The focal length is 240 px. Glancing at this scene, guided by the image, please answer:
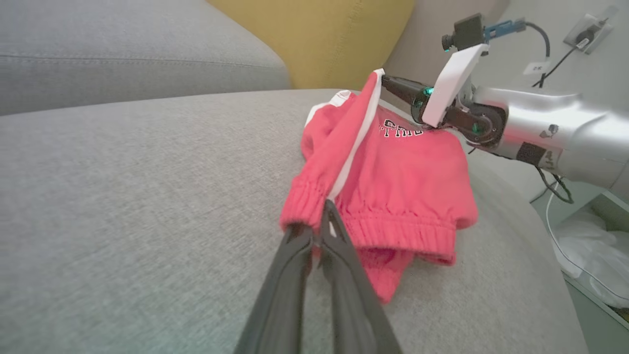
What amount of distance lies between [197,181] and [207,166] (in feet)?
0.058

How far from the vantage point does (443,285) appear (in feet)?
0.540

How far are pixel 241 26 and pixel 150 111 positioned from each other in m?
0.564

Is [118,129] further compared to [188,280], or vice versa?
[118,129]

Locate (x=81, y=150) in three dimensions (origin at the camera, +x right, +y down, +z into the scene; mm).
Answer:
(-143, -23, 142)

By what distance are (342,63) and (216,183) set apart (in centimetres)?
59.4

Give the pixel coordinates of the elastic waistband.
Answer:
(393,231)

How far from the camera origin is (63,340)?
76 millimetres

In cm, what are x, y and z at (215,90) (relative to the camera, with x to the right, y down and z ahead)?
(-18.4, -18.2, 44.5)

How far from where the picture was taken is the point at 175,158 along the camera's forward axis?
0.160 meters

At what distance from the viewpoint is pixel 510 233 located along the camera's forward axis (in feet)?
0.949

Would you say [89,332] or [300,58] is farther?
[300,58]

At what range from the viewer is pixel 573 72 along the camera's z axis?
717mm

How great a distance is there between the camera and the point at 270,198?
0.525ft

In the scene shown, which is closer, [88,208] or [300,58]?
[88,208]

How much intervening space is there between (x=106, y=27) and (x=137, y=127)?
0.291 metres

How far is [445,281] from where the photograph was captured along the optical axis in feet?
0.552

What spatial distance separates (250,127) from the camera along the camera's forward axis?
0.228 meters
